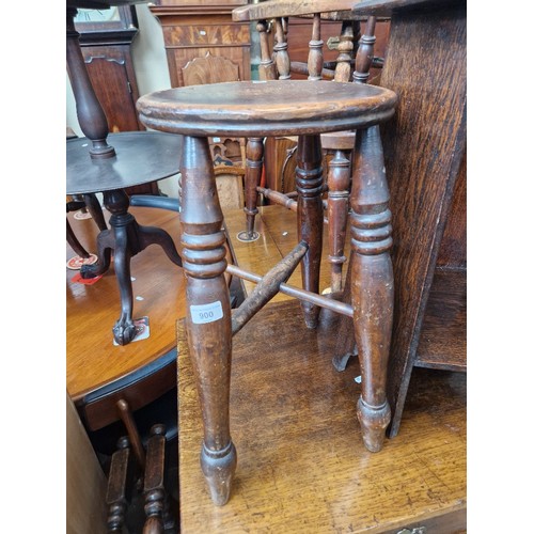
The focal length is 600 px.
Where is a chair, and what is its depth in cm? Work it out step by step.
Pixel: (314, 69)
Opposite edges: (305, 10), (333, 292)
Span in pixels = sqrt((333 - 305)^2 + (292 - 10)^2) = 283 px
Physical span: about 72.0 cm
Depth = focal length * physical span / span in pixels = 600 * 72.0 / 283 = 152.7 cm
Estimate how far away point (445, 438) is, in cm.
94.0
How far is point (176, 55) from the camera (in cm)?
219.7
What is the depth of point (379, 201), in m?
0.760
